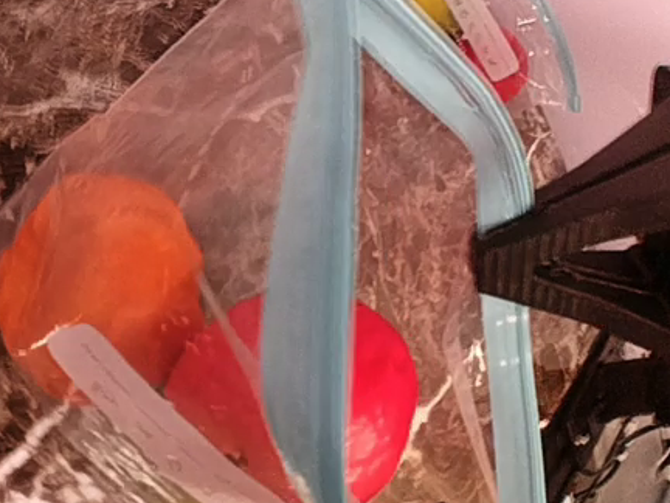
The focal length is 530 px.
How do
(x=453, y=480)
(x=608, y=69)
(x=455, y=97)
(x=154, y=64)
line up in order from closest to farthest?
1. (x=455, y=97)
2. (x=154, y=64)
3. (x=453, y=480)
4. (x=608, y=69)

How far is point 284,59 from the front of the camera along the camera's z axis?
322 mm

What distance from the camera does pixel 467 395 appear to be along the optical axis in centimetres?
37.4

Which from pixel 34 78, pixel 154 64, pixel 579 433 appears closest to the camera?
pixel 34 78

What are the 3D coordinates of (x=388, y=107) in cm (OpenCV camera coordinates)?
(4.1, -10.7, 39.1)

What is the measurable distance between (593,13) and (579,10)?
0.062ft

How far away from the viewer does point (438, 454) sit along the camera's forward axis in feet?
1.114

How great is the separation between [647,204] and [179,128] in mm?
223

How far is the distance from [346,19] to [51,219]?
12.6cm

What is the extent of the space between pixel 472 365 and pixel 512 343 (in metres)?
0.257

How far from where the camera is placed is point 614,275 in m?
0.133

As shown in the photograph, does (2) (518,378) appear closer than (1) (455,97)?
No

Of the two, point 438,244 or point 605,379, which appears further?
point 605,379

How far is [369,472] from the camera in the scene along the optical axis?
0.461 ft

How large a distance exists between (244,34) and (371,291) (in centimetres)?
17.8

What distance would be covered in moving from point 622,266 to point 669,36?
1.899ft

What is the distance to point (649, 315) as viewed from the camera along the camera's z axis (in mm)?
127

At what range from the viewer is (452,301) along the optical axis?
385 mm

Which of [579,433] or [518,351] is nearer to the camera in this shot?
[518,351]

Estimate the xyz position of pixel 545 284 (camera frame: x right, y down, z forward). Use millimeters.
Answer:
(53, 8, 127)

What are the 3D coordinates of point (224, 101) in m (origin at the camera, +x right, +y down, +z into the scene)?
(-0.061, -0.084, 0.286)

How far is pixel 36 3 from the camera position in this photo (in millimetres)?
223

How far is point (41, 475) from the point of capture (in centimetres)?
18.1
